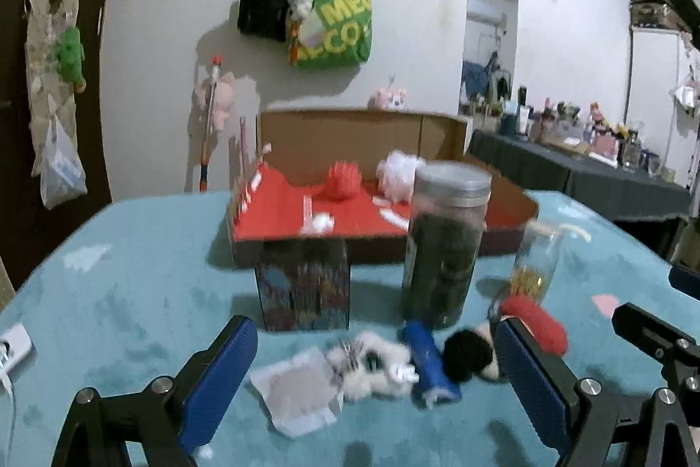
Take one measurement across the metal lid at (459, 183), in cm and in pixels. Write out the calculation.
Actual span ≈ 5.2 cm
Endpoints: (415, 175), (490, 190)
Apparent span = √((490 - 415)² + (190 - 175)²) = 76 px
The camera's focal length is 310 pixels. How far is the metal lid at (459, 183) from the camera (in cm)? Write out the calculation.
Distance = focal length × actual span / apparent span = 310 × 5.2 / 76 = 21.2 cm
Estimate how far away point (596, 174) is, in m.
0.831
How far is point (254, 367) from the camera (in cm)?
19.7
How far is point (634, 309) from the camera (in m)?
0.113
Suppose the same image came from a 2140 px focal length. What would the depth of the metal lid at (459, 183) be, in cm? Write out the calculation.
Distance = focal length × actual span / apparent span = 2140 × 5.2 / 76 = 146.4 cm
